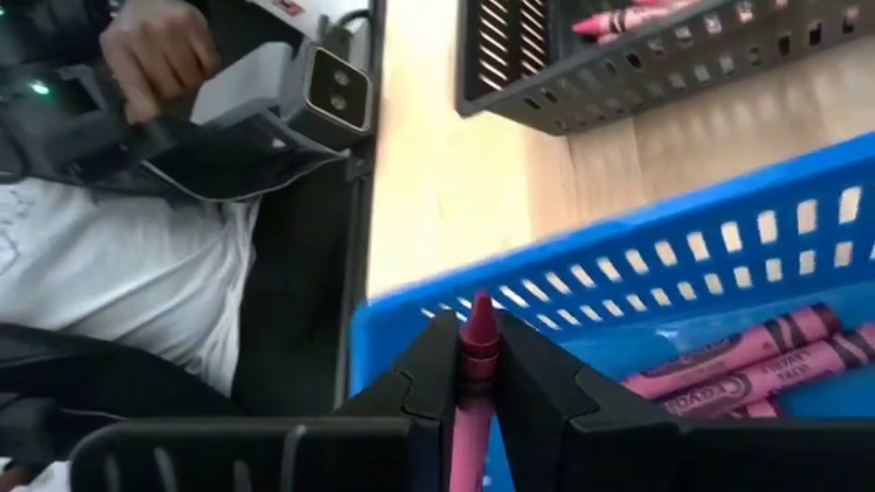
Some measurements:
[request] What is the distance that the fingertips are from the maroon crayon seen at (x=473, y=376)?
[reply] From the end effector fingertips to the maroon crayon seen at (x=473, y=376) it is 0.8 in.
